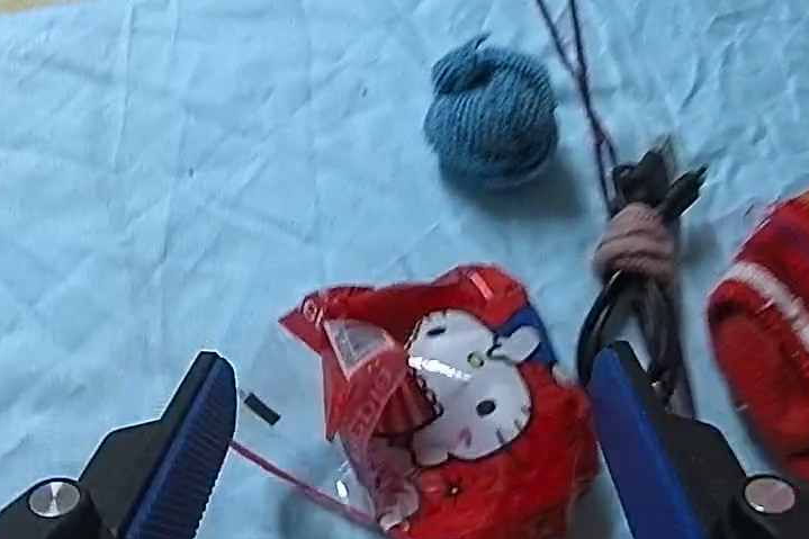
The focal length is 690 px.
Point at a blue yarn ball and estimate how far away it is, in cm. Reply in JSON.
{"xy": [495, 123], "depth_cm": 16.7}
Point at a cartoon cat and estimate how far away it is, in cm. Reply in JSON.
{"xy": [461, 438], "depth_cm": 12.0}
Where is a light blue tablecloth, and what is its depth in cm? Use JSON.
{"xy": [68, 235], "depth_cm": 16.2}
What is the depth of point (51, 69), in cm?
19.1
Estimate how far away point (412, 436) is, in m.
0.12
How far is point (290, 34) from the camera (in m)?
0.21
